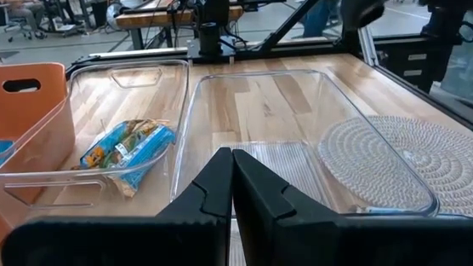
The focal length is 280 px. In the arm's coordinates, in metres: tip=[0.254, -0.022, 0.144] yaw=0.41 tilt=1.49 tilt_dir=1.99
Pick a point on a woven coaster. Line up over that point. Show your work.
Woven coaster: pixel (441, 152)
Where the gripper would land: below the image
Offset right in the image ≈ 0.269 m
Offset up in the image ≈ 0.205 m
Image right, in the arm's axes = (cos(yaw), sin(yaw)) = (cos(0.41), sin(0.41)) = (0.917, 0.399)
Image up, in the arm's axes = (-sin(yaw), cos(yaw)) = (-0.399, 0.917)
Move = offset right · image right + offset up · image up = 0.269 · (0.917, 0.399) + 0.205 · (-0.399, 0.917) = (0.165, 0.295) m
Target = tip + move = (0.254, -0.022) + (0.165, 0.295) = (0.419, 0.273) m
Length of the move = √(0.165² + 0.295²) = 0.338 m
Lined up already (within 0.02 m)? 0.338 ≥ 0.02, so no
